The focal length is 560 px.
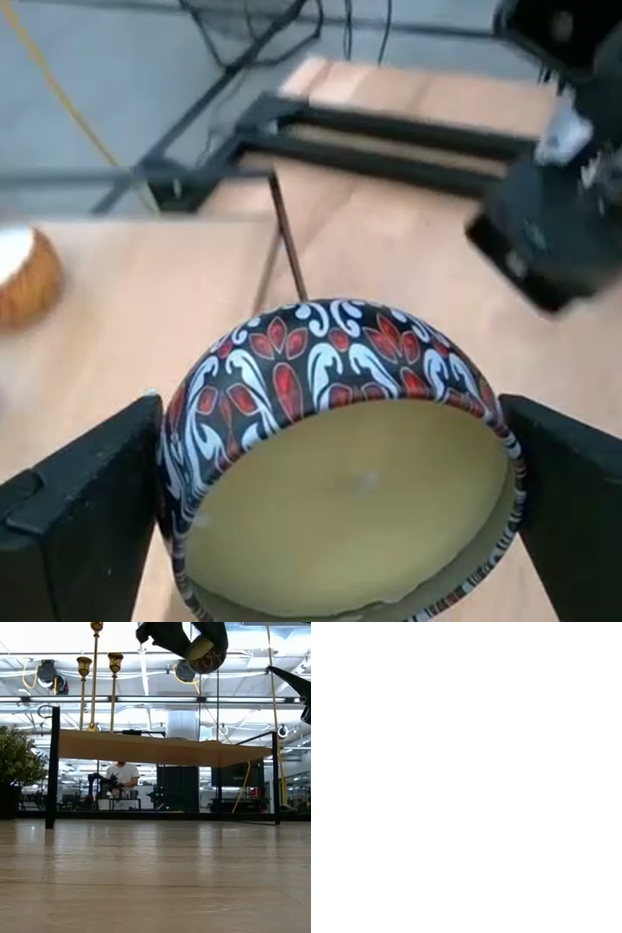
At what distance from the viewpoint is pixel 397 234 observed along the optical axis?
19.27 inches

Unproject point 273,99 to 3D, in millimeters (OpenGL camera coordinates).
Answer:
(-41, 228, -604)

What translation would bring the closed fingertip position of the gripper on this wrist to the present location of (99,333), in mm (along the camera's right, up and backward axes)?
(-111, 8, -171)

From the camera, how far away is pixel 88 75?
249.7 centimetres

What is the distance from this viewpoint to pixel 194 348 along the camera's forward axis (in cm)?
26.7

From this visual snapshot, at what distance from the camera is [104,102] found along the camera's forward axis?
2327 mm

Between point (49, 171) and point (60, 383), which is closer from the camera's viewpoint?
point (60, 383)

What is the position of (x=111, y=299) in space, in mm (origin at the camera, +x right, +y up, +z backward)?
(-107, 6, -293)

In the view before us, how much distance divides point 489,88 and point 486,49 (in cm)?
172.2

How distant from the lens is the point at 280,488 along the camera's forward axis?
0.084 metres

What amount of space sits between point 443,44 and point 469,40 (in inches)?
3.65

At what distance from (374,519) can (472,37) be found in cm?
237.7

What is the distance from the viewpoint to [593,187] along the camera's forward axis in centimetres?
20.9

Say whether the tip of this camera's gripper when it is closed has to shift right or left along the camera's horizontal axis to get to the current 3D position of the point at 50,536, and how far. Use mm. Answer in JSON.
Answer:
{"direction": "left", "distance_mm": 31}

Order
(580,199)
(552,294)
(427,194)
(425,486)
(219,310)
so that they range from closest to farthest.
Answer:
1. (425,486)
2. (580,199)
3. (552,294)
4. (219,310)
5. (427,194)

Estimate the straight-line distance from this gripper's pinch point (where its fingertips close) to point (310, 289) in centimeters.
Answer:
35.9

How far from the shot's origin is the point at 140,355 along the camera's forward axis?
26.9 cm

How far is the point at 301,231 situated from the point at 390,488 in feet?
1.415

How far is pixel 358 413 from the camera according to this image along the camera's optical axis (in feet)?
0.261

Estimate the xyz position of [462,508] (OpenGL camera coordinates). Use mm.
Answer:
(25, -33, -95)

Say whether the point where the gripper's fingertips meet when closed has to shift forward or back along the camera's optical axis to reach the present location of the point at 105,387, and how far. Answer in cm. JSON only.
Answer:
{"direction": "forward", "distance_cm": 15.1}

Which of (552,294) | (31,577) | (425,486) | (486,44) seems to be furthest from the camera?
(486,44)

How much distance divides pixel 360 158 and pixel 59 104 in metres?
2.326

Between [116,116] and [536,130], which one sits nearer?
[536,130]

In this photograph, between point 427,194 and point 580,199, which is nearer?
point 580,199

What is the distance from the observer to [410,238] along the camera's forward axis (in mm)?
483

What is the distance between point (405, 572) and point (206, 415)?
0.048 m
